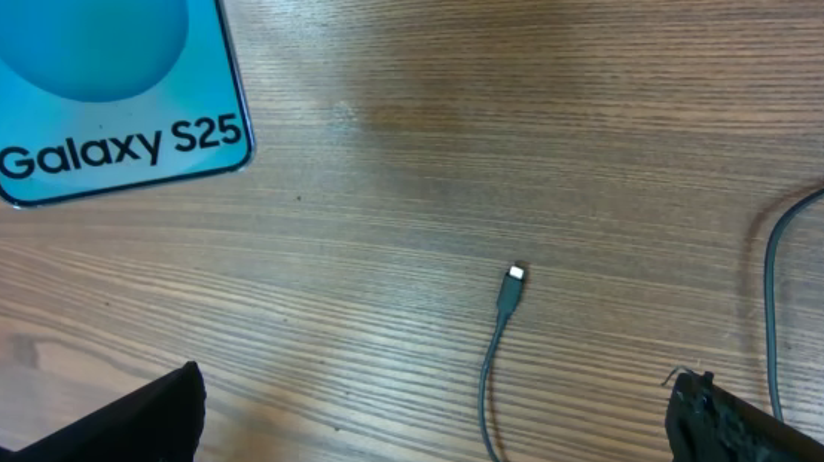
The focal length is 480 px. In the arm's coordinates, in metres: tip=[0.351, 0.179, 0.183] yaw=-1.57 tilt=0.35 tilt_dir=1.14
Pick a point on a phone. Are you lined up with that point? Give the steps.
Phone: pixel (106, 101)
Going straight down, the gripper lands at: (548, 189)
Error right in the picture ≈ -0.105 m
Error up in the picture ≈ 0.054 m
Picture right, in the arm's axes = (cos(yaw), sin(yaw)) = (cos(-1.57), sin(-1.57)) = (0.001, -1.000)
Picture up, in the arm's axes = (-sin(yaw), cos(yaw)) = (1.000, 0.001)
Move = error right * picture right + error up * picture up = -0.105 * (0.001, -1.000) + 0.054 * (1.000, 0.001) = (0.054, 0.105) m
Target = tip + move = (0.351, 0.179) + (0.054, 0.105) = (0.405, 0.284) m
Length of the move = sqrt(0.054^2 + 0.105^2) = 0.118 m
Lined up (within 0.02 m)? 0.118 >= 0.02, so no
